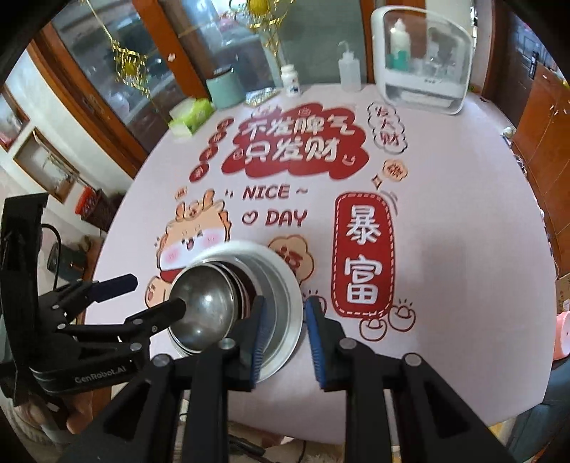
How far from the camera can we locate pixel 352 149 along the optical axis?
0.409 metres

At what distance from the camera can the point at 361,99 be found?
1.598ft

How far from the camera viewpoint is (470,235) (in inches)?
10.91

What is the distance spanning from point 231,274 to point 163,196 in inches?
15.05

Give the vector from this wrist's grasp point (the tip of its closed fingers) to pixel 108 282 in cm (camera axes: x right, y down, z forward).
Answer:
(-17.6, 0.0, 3.0)

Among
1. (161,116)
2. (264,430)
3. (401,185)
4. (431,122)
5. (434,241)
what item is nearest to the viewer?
(264,430)

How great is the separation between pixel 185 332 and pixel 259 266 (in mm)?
145

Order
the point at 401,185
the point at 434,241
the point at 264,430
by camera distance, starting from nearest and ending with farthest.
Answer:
the point at 264,430
the point at 434,241
the point at 401,185

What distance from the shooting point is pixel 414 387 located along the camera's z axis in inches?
2.06

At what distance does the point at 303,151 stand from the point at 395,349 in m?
0.406

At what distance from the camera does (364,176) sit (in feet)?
1.223

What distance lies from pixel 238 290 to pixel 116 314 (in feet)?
1.254

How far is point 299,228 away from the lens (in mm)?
357

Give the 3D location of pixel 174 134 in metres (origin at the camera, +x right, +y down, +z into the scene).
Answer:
(-0.400, -0.397, 0.635)

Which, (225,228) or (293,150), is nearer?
(225,228)

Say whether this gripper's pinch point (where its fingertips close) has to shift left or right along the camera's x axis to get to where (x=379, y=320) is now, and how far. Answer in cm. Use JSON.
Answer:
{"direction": "right", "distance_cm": 12.9}

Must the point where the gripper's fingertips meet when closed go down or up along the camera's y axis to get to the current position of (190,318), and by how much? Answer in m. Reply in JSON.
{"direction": "down", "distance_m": 0.055}

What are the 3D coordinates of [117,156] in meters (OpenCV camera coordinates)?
(-1.083, -0.569, 0.997)

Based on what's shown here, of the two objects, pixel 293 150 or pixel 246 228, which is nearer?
pixel 246 228

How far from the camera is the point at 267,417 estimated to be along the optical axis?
242 mm

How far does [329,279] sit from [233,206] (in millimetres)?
230

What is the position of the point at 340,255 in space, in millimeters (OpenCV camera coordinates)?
(83, 16, 322)

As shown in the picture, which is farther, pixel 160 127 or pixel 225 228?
pixel 160 127

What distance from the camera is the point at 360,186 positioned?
0.365 meters

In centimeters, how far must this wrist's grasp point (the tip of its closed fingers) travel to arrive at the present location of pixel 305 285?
18.9

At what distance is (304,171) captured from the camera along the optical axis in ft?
1.338

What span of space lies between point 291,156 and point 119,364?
447mm
